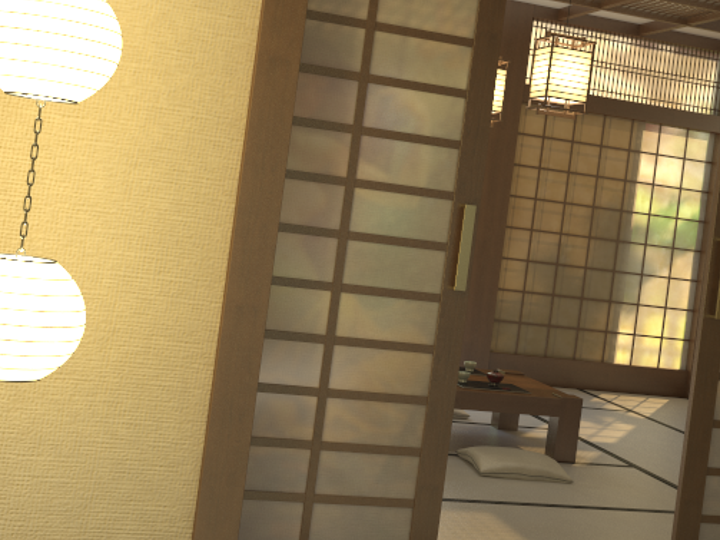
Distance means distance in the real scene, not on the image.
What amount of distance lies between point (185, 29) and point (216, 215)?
60cm

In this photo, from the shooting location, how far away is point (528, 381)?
292 inches

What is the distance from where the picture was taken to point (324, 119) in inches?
169

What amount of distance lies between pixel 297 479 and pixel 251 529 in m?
0.22

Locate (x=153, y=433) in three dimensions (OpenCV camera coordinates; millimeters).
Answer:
(-648, 513, 4117)

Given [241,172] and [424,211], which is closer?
[241,172]

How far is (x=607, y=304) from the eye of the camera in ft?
33.8

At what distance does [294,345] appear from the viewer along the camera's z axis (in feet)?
14.2

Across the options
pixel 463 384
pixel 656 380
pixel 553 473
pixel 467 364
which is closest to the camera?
pixel 553 473

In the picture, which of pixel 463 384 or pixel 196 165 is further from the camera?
pixel 463 384

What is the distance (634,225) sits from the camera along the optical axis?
10304 mm

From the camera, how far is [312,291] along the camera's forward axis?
14.2 ft

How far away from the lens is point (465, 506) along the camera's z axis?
555 centimetres

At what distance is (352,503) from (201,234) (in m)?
1.08

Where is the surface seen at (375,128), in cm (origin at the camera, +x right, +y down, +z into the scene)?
(5, -49, 434)

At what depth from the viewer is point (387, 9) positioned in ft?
14.2

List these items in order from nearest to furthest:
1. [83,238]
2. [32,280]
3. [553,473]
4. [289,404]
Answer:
[32,280]
[83,238]
[289,404]
[553,473]

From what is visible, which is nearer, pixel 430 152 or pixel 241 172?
pixel 241 172

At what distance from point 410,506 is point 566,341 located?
5.95 m

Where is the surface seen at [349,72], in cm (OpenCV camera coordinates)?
(-3, -67, 430)

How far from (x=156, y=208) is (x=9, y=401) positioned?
2.41 ft

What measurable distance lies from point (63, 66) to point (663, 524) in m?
3.61

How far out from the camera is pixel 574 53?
19.5ft
